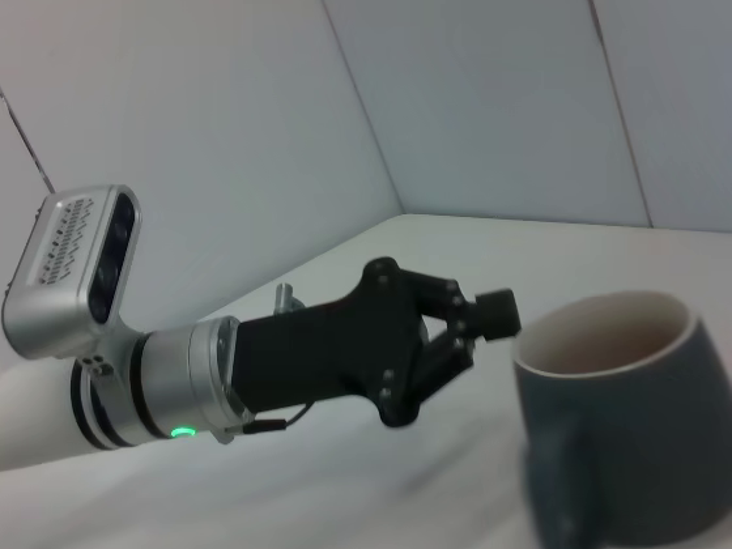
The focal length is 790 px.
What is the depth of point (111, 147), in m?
0.85
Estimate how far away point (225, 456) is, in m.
0.57
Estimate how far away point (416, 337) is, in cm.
38.3
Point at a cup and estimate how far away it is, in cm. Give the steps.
Location: (628, 446)
Edges: (612, 292), (642, 547)
Size in pixels = sqrt((642 - 612)^2 + (547 - 292)^2) = 257 px
Real size: about 11.2 cm
Depth = focal length * real size / size in pixels = 790 * 11.2 / 257 = 34.4 cm
